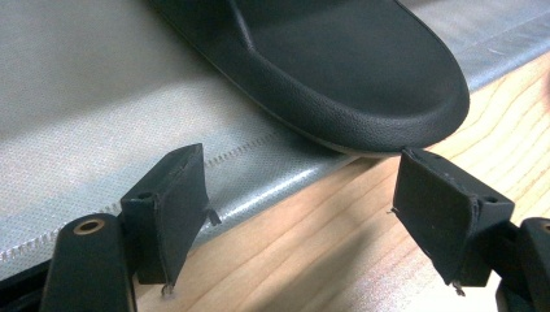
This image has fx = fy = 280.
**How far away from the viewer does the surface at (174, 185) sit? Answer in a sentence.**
The depth at the surface at (174, 185) is 69 mm.

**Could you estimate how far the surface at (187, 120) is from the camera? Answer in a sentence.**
Along the camera's viewing axis, the surface at (187, 120) is 127 mm out.

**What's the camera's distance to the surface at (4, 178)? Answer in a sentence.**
The picture puts the surface at (4, 178) at a depth of 104 mm.

